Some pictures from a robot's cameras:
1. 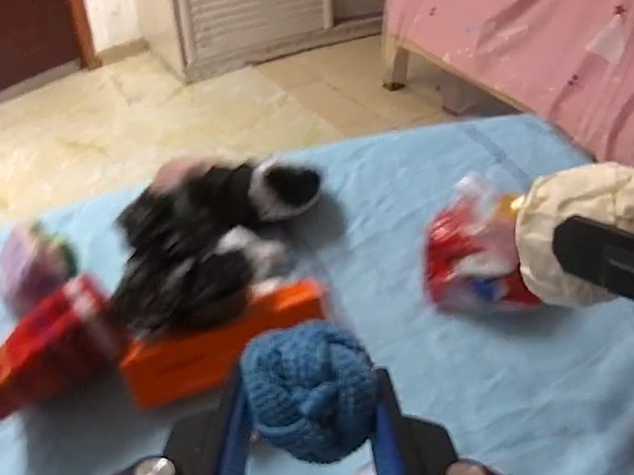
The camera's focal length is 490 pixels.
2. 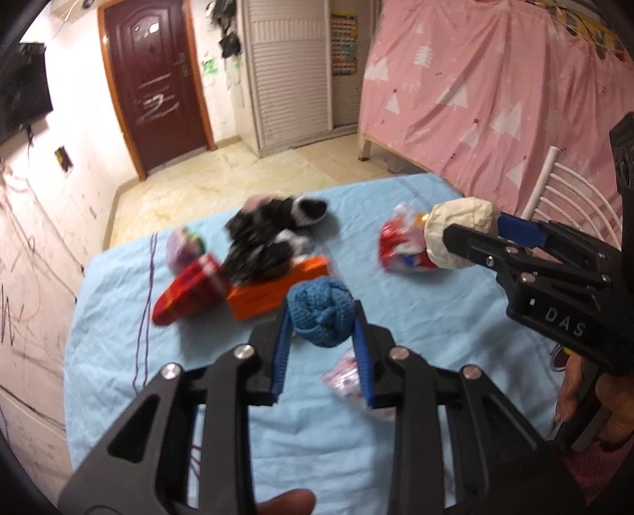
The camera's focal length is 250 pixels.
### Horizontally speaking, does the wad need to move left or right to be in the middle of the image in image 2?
Left

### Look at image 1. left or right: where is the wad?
Right

